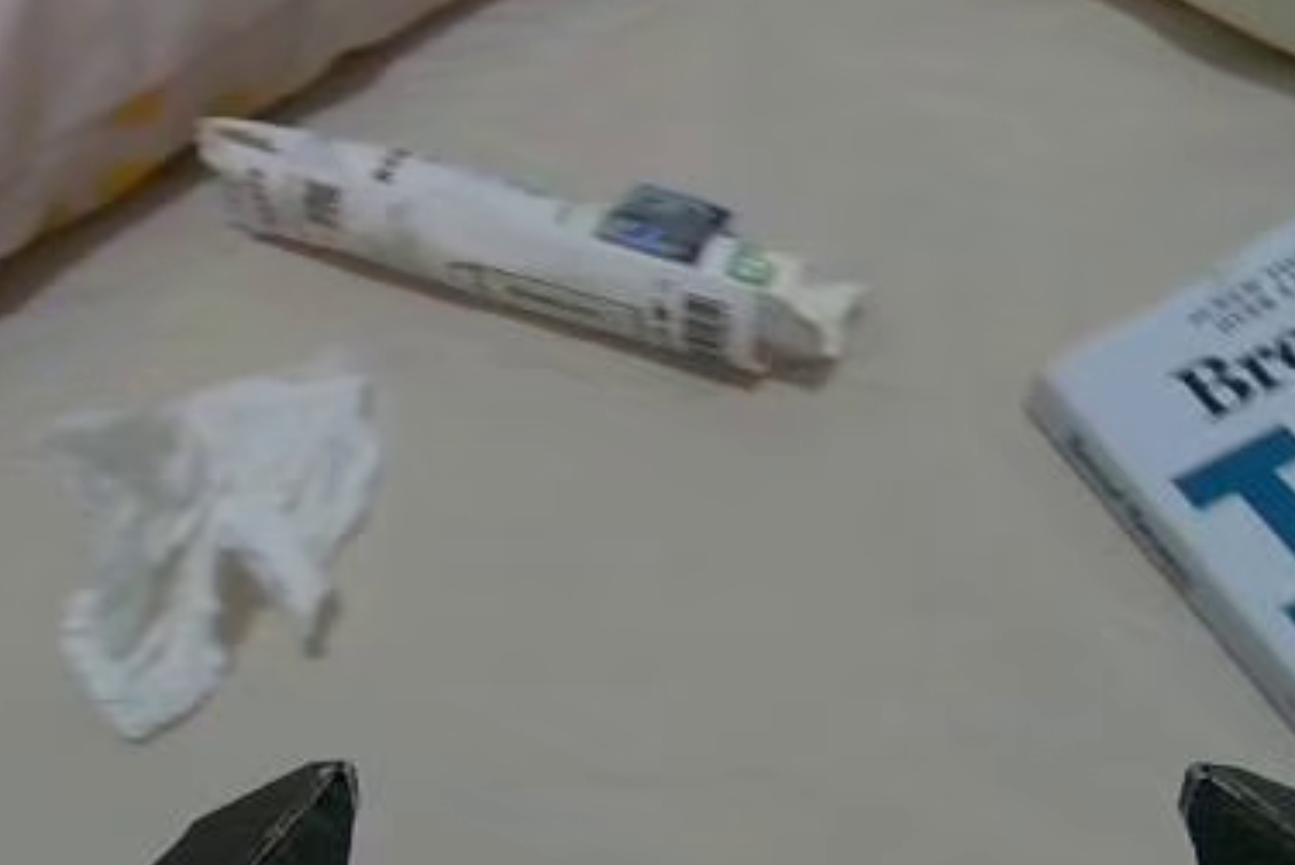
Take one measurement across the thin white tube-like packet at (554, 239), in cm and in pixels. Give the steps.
Actual span ≈ 14.7 cm
Edge pixels: (200, 141), (847, 321)
Span in pixels = sqrt((847 - 200)^2 + (321 - 141)^2) = 672 px
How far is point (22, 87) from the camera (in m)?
0.28
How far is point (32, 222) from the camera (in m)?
0.30
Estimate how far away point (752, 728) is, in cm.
23.9
